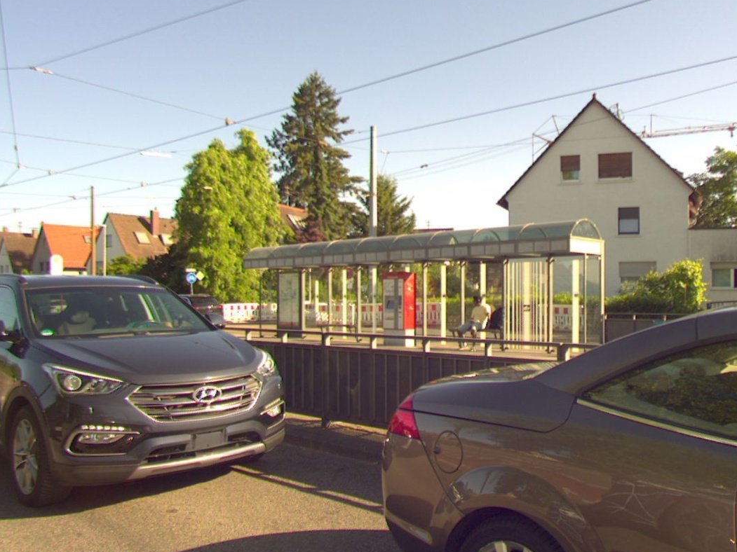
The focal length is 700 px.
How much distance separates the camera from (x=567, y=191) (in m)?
35.7

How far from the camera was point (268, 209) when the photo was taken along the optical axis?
5108 centimetres

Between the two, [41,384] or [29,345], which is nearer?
[41,384]

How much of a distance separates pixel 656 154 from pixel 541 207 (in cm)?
633

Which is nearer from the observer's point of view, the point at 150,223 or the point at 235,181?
the point at 235,181

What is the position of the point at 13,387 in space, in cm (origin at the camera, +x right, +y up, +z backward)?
(-253, -78, -543)

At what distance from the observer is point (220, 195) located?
46996 mm

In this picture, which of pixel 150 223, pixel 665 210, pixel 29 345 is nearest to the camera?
pixel 29 345

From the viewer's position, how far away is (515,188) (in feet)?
121

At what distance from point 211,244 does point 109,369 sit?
41921mm

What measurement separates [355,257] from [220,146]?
3441 cm

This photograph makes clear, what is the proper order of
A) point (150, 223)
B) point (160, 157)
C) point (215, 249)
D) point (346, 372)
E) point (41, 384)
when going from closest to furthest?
point (41, 384), point (346, 372), point (160, 157), point (215, 249), point (150, 223)

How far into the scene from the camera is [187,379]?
5134mm

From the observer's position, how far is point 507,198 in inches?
1456

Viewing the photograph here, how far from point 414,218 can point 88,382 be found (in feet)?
197

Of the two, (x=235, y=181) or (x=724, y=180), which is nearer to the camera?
(x=235, y=181)

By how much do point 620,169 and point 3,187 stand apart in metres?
26.9

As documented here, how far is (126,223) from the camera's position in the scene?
7675 cm

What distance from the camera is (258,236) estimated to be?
50.6 m

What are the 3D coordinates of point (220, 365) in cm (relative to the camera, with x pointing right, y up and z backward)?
(-107, -64, -535)

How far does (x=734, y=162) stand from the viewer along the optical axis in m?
51.0

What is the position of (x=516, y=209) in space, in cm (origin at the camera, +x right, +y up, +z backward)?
(793, 346, -3678)

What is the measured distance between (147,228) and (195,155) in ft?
107
